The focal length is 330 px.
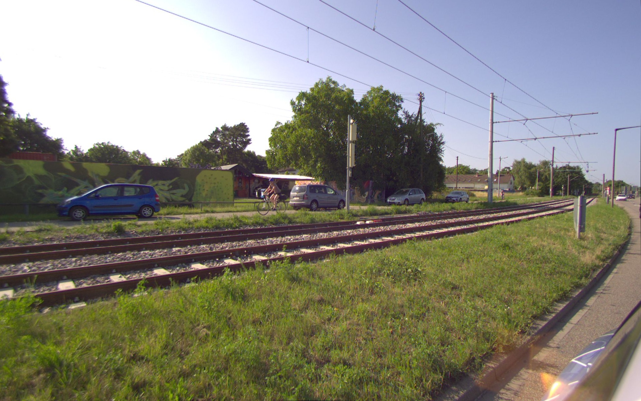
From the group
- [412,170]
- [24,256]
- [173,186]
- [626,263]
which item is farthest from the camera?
[412,170]

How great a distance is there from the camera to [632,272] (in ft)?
22.4

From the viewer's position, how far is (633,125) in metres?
35.5

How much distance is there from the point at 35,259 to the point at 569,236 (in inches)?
511

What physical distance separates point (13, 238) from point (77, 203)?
584 cm

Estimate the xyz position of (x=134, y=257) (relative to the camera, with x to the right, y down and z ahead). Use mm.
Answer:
(-3445, 1108, 6293)

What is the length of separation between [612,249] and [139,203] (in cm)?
1650

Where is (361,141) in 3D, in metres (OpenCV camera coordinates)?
(4.78, -5.65, 35.19)

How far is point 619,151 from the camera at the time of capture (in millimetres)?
36296

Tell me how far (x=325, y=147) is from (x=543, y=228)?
2410cm

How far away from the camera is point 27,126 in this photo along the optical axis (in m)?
54.9

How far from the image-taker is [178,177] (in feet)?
82.1

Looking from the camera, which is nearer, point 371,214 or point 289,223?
point 289,223

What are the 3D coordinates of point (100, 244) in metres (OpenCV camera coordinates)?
(-5.24, 1.11, 8.07)

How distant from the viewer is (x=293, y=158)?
39655 millimetres

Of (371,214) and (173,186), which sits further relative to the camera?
(173,186)

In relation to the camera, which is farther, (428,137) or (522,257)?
(428,137)

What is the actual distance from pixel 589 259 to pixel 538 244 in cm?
100

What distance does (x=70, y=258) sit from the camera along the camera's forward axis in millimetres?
6324

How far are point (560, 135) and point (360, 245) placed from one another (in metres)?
27.4

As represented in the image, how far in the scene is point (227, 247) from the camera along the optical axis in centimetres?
757

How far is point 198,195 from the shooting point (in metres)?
26.1

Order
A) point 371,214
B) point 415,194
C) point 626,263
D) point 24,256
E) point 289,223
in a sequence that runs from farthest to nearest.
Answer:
point 415,194 > point 371,214 > point 289,223 > point 626,263 > point 24,256
